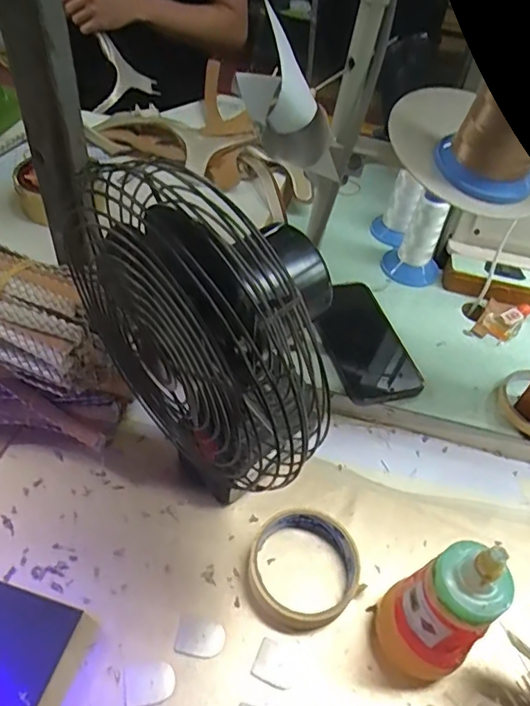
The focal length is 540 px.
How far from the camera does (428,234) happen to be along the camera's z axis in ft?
2.04

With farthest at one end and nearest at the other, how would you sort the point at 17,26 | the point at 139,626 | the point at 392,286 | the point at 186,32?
the point at 186,32, the point at 392,286, the point at 139,626, the point at 17,26

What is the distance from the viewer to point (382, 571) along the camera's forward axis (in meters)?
0.44

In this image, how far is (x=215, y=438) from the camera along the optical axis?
1.266 ft

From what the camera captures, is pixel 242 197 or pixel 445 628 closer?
pixel 445 628

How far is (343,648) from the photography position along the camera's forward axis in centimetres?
40.3

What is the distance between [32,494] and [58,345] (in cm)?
14.4

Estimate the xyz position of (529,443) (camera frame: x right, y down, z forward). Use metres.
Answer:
(0.254, 0.087, 0.515)

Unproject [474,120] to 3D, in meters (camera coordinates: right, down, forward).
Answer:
(0.136, -0.151, 0.348)

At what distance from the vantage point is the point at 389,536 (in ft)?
1.52

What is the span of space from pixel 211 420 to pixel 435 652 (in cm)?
21.1

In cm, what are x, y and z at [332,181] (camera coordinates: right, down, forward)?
(5.1, -12.8, 40.0)

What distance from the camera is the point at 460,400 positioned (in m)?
0.54

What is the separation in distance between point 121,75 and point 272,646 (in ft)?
3.15

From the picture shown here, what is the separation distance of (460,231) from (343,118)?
347mm

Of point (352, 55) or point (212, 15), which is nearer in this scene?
point (352, 55)

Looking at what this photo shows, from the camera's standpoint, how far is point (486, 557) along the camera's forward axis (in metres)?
0.30

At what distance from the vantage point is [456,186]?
369 mm

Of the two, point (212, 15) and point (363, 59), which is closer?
point (363, 59)

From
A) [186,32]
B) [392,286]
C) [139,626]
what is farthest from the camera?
[186,32]

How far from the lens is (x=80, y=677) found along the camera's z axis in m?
0.37

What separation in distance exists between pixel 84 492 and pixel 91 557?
2.29 inches

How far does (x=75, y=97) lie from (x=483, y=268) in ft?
1.58
